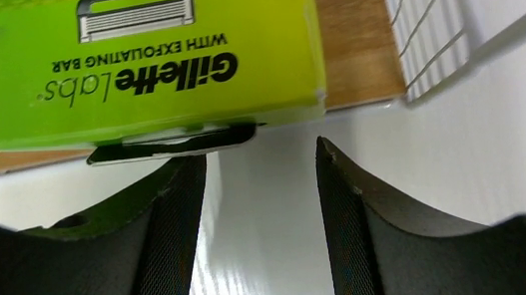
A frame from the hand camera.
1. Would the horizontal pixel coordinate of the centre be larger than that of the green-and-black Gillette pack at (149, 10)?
yes
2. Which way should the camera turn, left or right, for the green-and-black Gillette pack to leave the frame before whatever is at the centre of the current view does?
right
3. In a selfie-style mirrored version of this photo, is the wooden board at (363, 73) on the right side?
no
